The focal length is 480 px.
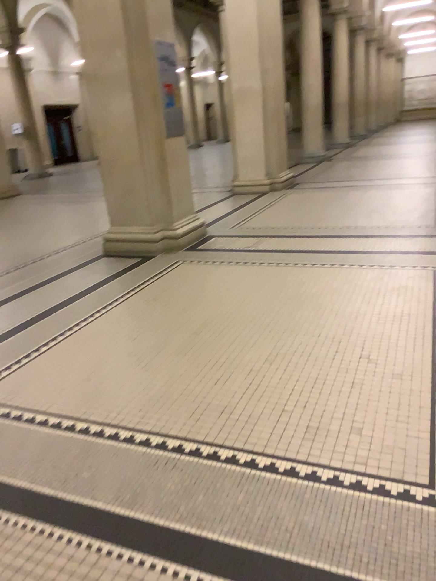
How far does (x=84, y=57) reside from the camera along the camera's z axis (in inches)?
185

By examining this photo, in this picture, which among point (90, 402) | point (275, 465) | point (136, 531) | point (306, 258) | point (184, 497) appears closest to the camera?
point (136, 531)

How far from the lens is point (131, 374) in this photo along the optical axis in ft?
8.76

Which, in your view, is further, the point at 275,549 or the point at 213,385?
the point at 213,385

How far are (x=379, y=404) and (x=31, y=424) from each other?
5.34 feet

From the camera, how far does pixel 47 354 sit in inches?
120

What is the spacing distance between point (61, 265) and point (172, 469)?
352 cm

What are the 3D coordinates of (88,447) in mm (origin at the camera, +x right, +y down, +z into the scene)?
(-557, 707, 2080)

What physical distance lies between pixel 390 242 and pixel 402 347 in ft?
7.13

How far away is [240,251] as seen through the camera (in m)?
4.87

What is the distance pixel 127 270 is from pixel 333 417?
2.99 meters

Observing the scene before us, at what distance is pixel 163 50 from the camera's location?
4848 millimetres

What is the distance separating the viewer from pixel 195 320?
332 centimetres

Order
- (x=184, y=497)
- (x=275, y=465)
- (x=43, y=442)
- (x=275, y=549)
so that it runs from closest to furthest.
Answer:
(x=275, y=549) → (x=184, y=497) → (x=275, y=465) → (x=43, y=442)

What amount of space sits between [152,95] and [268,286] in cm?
238

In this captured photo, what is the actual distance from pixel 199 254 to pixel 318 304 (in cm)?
184

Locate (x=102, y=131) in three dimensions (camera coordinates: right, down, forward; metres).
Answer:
(-1.16, -1.54, 4.85)

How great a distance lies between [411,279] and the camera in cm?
367

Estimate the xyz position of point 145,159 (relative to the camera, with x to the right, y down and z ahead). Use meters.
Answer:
(-0.74, -1.29, 4.95)

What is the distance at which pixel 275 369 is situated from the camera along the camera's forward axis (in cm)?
256

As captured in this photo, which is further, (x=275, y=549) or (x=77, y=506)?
(x=77, y=506)

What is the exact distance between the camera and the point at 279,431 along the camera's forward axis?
80.5 inches

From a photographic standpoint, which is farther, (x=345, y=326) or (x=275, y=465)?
(x=345, y=326)
